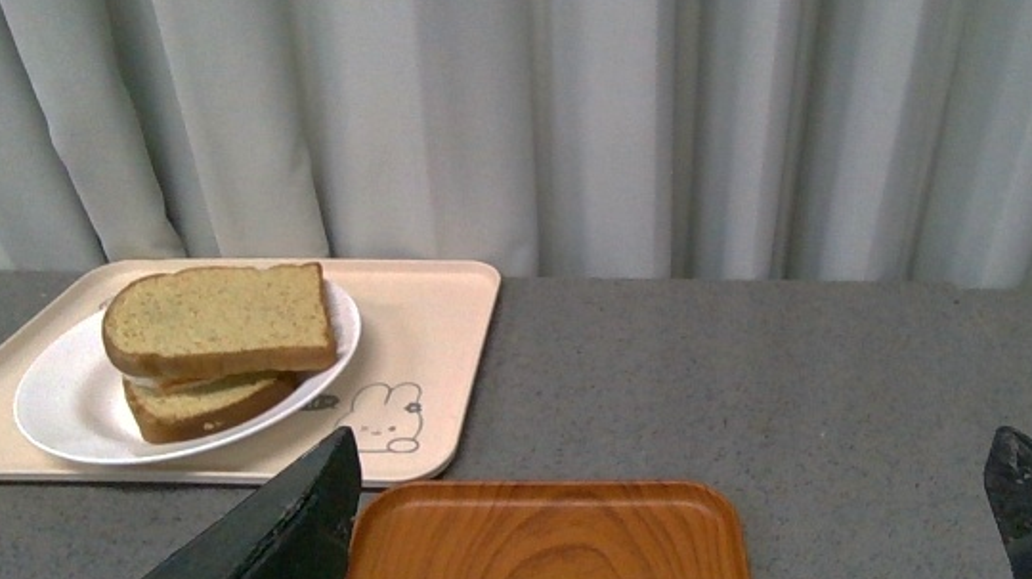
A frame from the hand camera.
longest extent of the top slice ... 14.0 cm.
